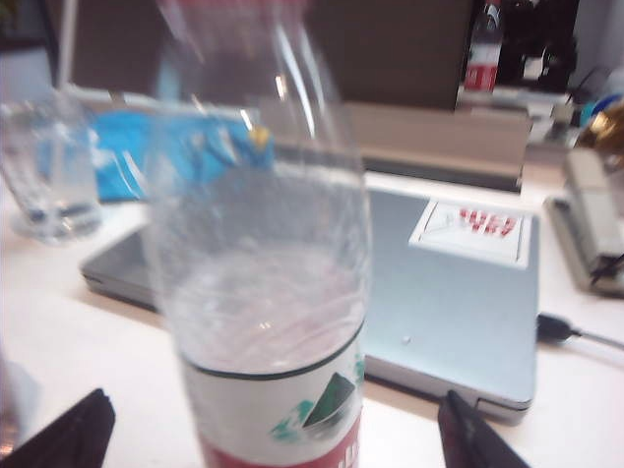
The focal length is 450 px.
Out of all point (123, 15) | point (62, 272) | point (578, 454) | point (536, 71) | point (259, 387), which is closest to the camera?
point (259, 387)

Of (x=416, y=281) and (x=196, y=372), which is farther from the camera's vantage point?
(x=416, y=281)

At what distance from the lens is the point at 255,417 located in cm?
12.7

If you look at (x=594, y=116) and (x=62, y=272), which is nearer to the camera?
(x=62, y=272)

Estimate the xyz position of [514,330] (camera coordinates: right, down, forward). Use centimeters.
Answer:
(12.7, 6.1, 28.2)

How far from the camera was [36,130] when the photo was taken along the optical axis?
0.365m

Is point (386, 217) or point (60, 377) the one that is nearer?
point (60, 377)

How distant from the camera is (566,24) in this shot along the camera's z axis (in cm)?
133.7

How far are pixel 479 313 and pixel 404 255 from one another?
79mm

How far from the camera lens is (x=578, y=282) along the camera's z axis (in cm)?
35.9

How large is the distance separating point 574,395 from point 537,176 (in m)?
0.345

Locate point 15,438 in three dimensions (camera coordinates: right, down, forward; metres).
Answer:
(-0.157, 0.108, 0.238)

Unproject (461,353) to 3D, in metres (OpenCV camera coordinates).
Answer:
(0.089, 0.071, 0.266)

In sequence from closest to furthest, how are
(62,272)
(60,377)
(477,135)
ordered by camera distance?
(60,377) → (62,272) → (477,135)

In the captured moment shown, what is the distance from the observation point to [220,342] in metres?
0.121

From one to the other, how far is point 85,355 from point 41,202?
17.3 cm

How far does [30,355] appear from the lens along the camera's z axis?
0.299 m

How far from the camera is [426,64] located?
0.587 metres

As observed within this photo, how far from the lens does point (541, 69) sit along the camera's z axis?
4.652 feet

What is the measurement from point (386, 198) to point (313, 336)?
1.100 ft

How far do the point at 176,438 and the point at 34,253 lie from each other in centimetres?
25.3

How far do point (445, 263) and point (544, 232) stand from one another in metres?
0.148

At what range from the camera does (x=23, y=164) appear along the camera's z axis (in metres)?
0.371
